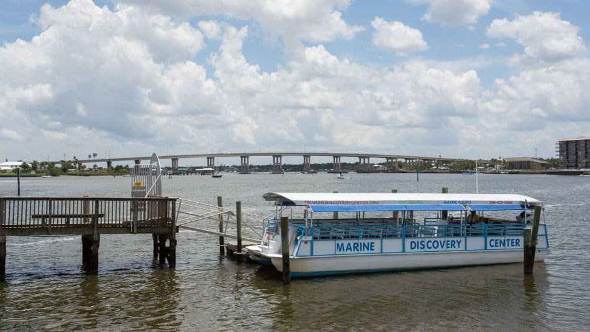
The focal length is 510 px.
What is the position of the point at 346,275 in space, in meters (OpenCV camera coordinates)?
(2.18, 4.66, 21.80)

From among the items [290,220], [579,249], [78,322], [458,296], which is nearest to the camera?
[78,322]

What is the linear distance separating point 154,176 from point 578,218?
125 ft

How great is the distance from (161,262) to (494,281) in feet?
49.1

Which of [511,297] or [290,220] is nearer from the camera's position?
[511,297]

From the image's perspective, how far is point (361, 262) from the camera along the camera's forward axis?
2184cm

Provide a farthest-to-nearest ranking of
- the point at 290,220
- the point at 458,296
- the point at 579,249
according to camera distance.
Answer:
the point at 579,249 → the point at 290,220 → the point at 458,296

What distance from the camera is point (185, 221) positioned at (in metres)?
24.6

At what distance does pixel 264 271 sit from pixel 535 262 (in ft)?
43.7

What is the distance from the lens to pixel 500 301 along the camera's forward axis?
746 inches

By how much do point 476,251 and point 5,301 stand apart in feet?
63.6

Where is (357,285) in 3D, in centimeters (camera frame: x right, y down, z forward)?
(251, 478, 2064)

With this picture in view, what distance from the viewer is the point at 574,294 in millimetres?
20172

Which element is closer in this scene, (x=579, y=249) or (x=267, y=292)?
(x=267, y=292)

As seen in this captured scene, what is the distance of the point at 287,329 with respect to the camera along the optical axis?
1595 centimetres

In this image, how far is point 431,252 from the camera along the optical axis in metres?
22.8

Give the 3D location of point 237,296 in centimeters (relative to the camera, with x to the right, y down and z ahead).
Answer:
(-217, 492, 1939)

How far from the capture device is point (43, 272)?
23.2m

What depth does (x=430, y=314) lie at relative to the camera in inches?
681

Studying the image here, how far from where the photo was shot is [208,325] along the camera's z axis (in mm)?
16125

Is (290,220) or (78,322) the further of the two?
(290,220)

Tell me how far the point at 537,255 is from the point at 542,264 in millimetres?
535

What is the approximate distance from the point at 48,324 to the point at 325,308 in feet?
29.2
